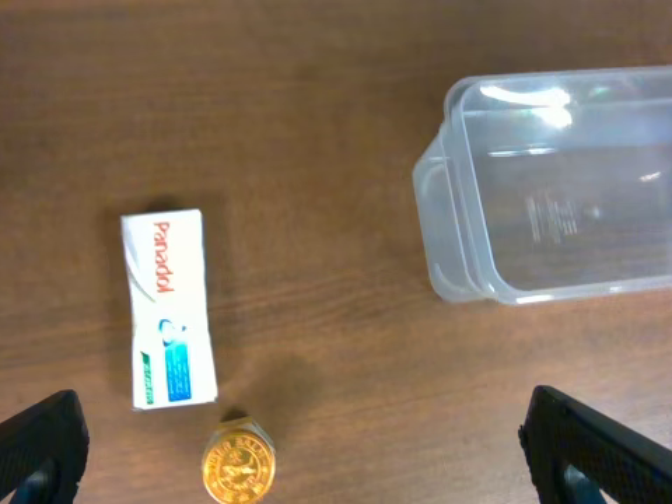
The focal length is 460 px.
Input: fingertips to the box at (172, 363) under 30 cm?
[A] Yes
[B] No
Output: [A] Yes
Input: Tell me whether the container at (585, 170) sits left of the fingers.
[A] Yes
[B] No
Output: [B] No
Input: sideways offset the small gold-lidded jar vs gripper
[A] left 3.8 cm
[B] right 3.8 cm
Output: [A] left 3.8 cm
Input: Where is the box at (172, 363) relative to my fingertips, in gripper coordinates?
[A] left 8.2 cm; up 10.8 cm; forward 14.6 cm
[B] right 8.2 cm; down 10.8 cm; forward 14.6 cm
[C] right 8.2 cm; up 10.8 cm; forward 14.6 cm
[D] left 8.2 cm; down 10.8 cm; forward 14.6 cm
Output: [D] left 8.2 cm; down 10.8 cm; forward 14.6 cm
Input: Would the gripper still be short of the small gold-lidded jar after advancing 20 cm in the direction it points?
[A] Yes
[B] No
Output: [B] No
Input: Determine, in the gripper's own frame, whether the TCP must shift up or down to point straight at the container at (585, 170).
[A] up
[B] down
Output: [B] down
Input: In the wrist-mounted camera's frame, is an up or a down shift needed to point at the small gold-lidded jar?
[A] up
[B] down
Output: [B] down
